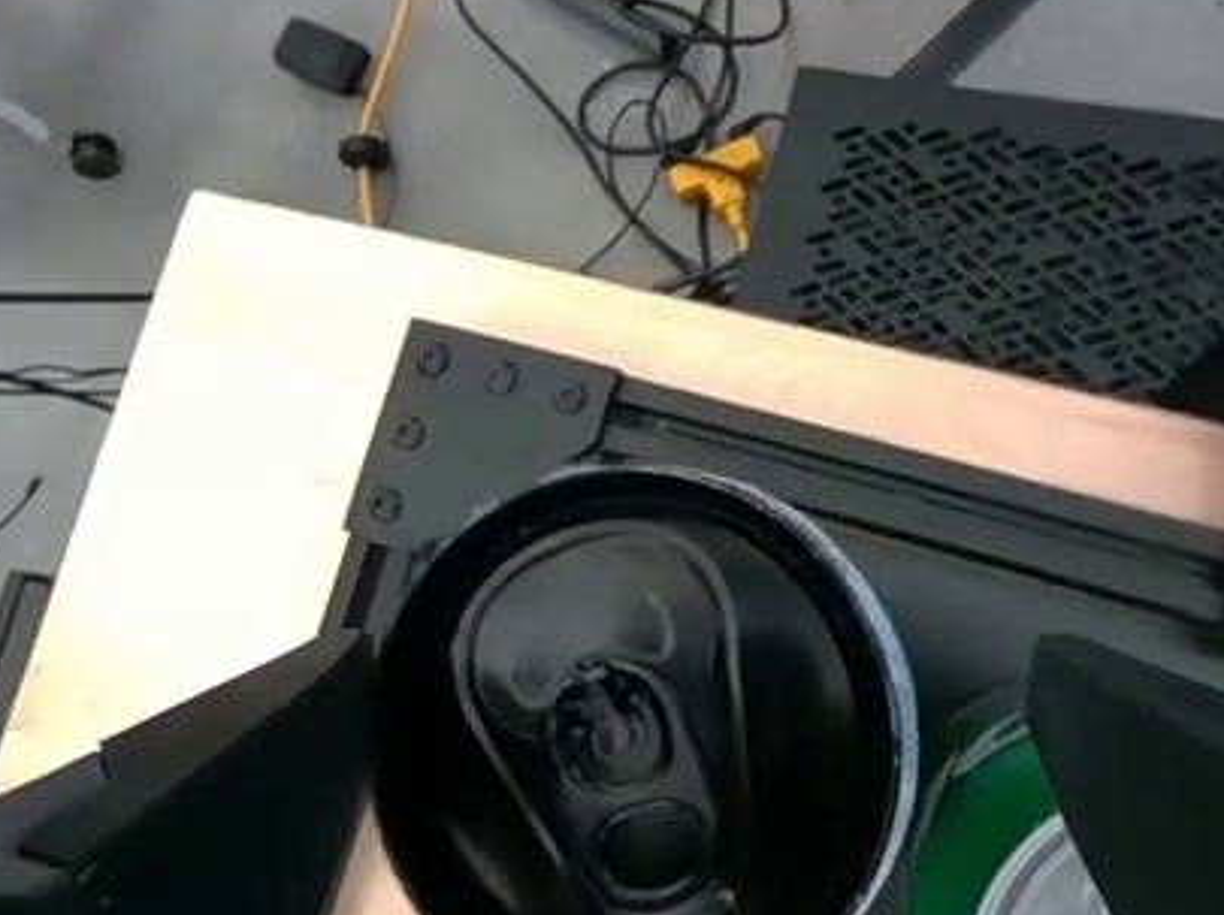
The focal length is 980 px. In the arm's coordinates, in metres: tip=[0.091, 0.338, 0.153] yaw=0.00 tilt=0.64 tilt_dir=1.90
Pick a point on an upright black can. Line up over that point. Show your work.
Upright black can: at (636, 735)
Spot straight below the gripper: (704, 680)
Gap right in the picture ≈ -0.005 m
Gap up in the picture ≈ -0.006 m
Picture right, in the arm's axes = (cos(yaw), sin(yaw)) = (cos(0.00), sin(0.00)) = (1.000, 0.000)
Picture up, in the arm's axes = (-sin(yaw), cos(yaw)) = (0.000, 1.000)
Move = gap right × picture right + gap up × picture up = -0.005 × (1.000, 0.000) + (-0.006) × (0.000, 1.000) = (-0.005, -0.006) m
New position = tip + move = (0.091, 0.338) + (-0.005, -0.006) = (0.086, 0.332) m
Length of the move = √((-0.005)² + (-0.006)²) = 0.008 m
Lined up to begin with (within 0.02 m)? 0.008 < 0.02, so yes
